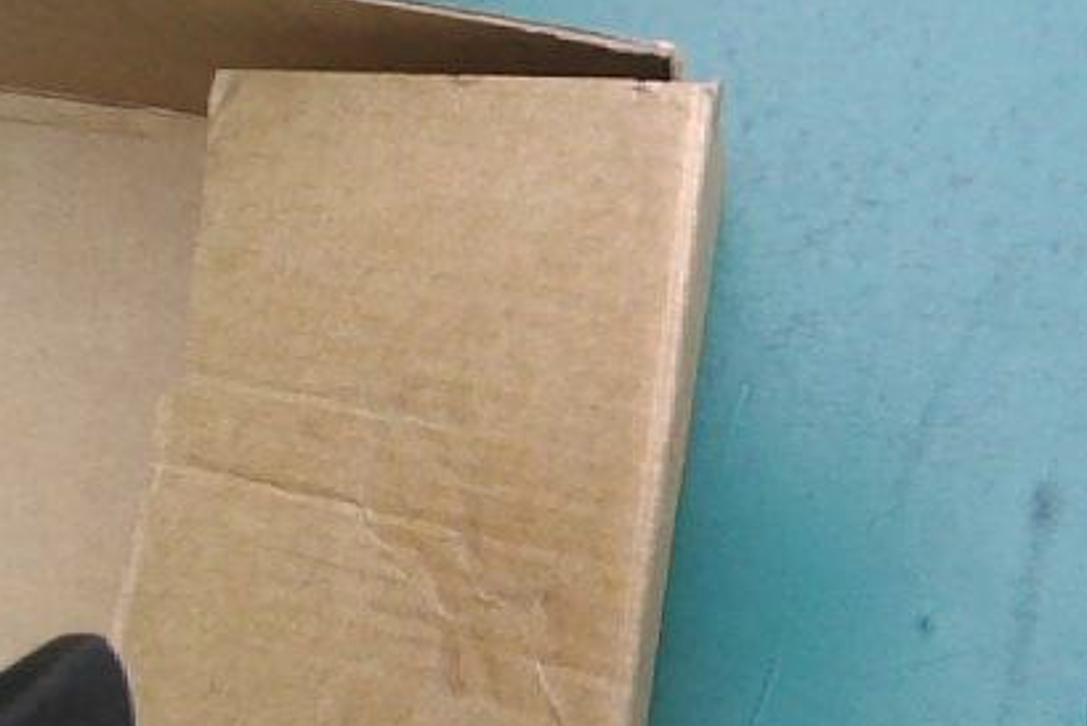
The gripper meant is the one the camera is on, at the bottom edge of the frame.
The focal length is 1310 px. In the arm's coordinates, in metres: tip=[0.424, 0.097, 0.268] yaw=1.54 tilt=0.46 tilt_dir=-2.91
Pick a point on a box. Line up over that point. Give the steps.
Box: at (237, 323)
Going straight down, the gripper lands at: (659, 631)
Offset right in the image ≈ -0.078 m
Offset up in the image ≈ 0.050 m
Image right, in the arm's axes = (cos(yaw), sin(yaw)) = (cos(1.54), sin(1.54)) = (0.031, 1.000)
Image up, in the arm's axes = (-sin(yaw), cos(yaw)) = (-1.000, 0.031)
Move = offset right × image right + offset up × image up = -0.078 × (0.031, 1.000) + 0.050 × (-1.000, 0.031) = (-0.052, -0.076) m
New position = tip + move = (0.424, 0.097) + (-0.052, -0.076) = (0.372, 0.021) m
Distance to move = √((-0.052)² + (-0.076)²) = 0.092 m
Lined up before moving (within 0.02 m)? 0.092 ≥ 0.02, so no
